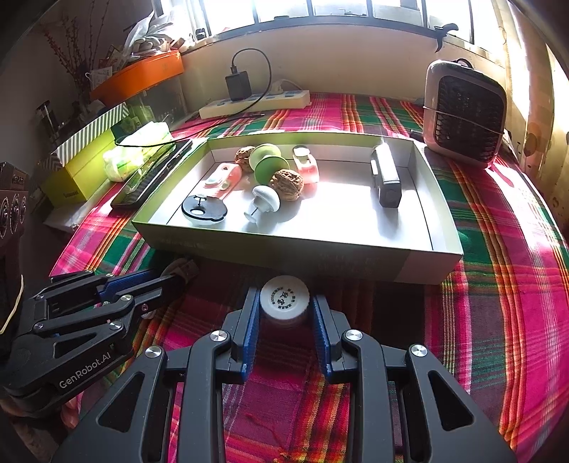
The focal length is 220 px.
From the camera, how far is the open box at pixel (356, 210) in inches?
6.9

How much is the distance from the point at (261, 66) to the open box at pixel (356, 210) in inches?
20.0

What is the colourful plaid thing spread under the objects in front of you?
A tablecloth

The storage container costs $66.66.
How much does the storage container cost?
$66.66

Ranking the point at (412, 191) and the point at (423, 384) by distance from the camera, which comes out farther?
point at (412, 191)

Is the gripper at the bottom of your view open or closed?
It is partly open, with a round white object between its fingertips.

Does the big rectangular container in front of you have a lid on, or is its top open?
Its top is open, with no lid on it.

